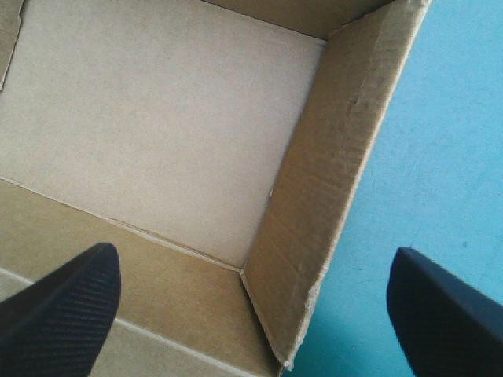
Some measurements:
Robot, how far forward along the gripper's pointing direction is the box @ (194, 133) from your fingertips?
Looks like 17 centimeters.

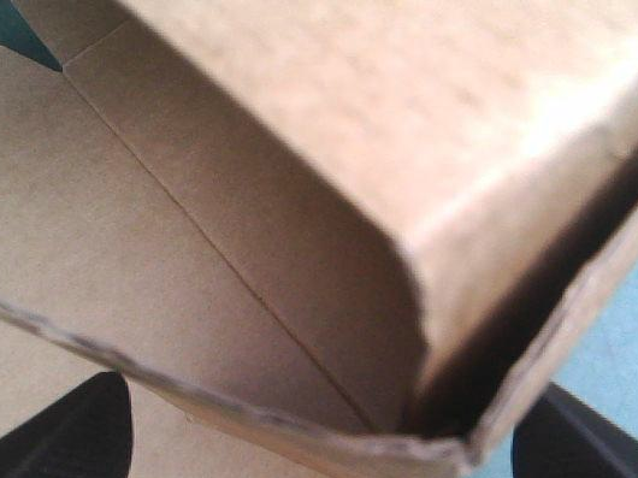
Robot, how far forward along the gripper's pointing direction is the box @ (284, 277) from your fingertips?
Looks like 13 centimeters.

